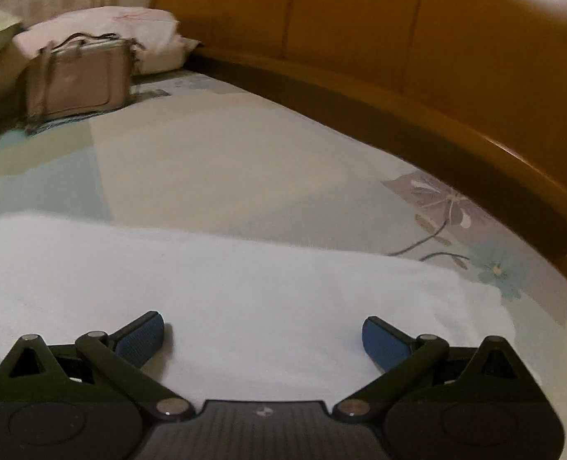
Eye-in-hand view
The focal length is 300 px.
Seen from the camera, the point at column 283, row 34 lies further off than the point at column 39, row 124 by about 10.4 cm.
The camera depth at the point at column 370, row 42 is 36.0 cm.
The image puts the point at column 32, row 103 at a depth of 37.6 cm.
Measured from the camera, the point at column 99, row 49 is 38.5 cm away.
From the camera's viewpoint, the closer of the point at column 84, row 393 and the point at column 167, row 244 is the point at column 84, row 393.
